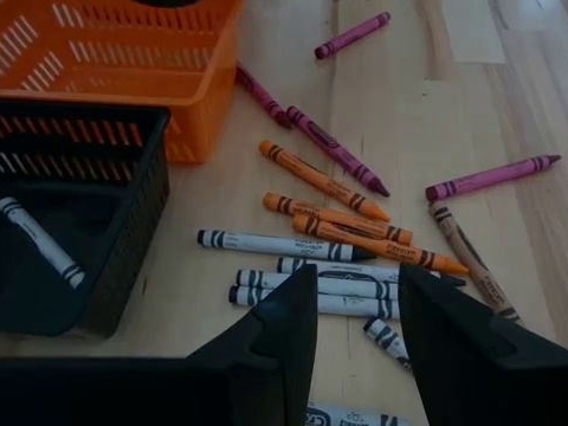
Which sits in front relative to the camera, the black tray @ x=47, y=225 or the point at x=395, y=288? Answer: The point at x=395, y=288 is the nearer one.
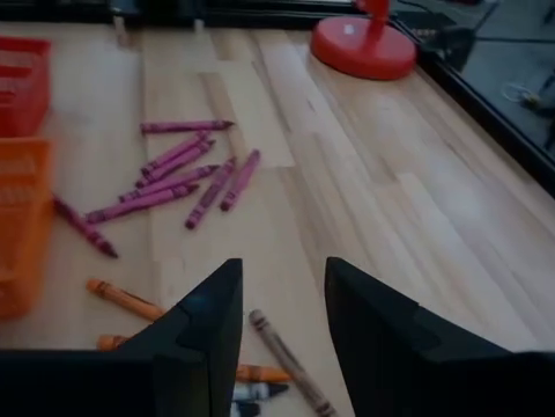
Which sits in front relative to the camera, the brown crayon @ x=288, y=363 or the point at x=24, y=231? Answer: The point at x=24, y=231 is the nearer one.
